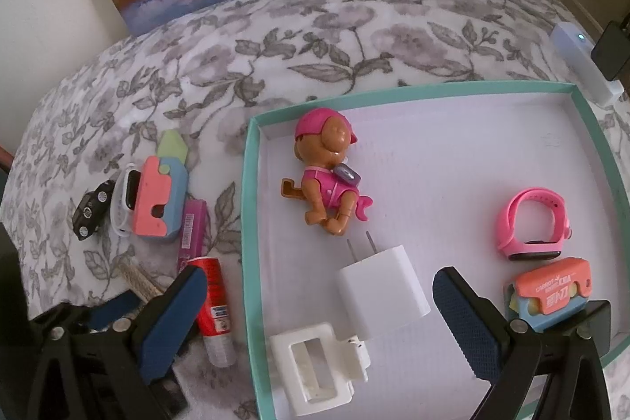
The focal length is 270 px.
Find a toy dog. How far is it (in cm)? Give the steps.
Pixel: (324, 136)
Opposite edges: (306, 113), (336, 234)
Span in the image = sqrt((336 - 306)^2 + (234 - 113)^2) = 125 px
Physical span: about 7.5 cm
Distance = focal length * physical span / span in the image = 270 * 7.5 / 125 = 16.2 cm
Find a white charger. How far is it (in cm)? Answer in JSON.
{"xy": [380, 288], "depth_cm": 13.0}
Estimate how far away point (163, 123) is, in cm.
24.4
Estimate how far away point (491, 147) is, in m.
0.17
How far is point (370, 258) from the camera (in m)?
0.14
